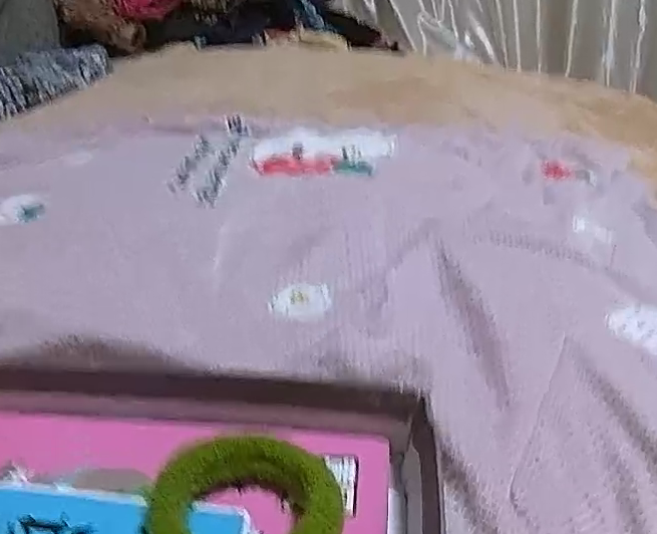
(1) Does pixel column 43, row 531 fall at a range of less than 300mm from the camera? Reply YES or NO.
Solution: YES
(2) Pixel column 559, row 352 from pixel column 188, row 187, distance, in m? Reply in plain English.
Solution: Taking depth into account, pixel column 559, row 352 and pixel column 188, row 187 are 0.345m apart.
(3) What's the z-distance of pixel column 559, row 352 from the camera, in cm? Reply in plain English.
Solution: Pixel column 559, row 352 has a depth from the camera of 33.9cm.
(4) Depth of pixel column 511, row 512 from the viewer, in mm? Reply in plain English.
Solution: In camera coordinates, pixel column 511, row 512 has a depth of 242mm.
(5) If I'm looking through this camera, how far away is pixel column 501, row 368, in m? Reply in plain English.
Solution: The range from the camera to pixel column 501, row 368 is 0.321m.
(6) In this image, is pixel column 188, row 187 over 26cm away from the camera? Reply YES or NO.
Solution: YES
